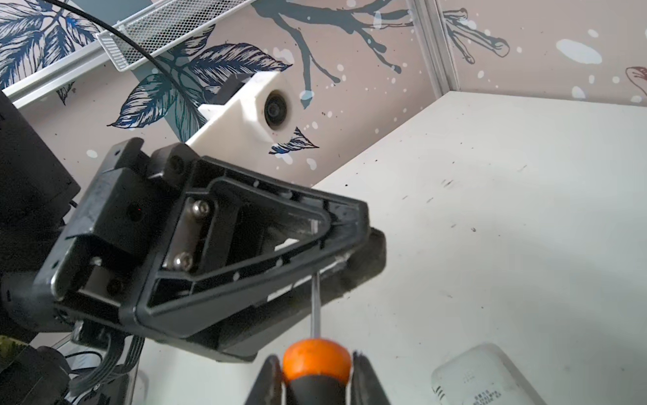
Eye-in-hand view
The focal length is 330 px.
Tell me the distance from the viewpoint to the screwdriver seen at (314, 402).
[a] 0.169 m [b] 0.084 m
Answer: b
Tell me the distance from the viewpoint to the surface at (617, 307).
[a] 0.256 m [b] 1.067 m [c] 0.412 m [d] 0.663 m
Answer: a
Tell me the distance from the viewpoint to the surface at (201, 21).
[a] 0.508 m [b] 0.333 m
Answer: a
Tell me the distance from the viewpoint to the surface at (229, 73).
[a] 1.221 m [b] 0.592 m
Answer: b
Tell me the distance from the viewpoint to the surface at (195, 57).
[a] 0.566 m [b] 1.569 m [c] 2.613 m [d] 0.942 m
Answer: a
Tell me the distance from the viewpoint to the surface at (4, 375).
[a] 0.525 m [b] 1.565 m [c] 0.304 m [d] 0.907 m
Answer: c
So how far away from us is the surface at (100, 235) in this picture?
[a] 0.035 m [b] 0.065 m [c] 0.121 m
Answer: c
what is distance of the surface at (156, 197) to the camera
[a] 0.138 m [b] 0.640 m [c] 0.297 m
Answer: a
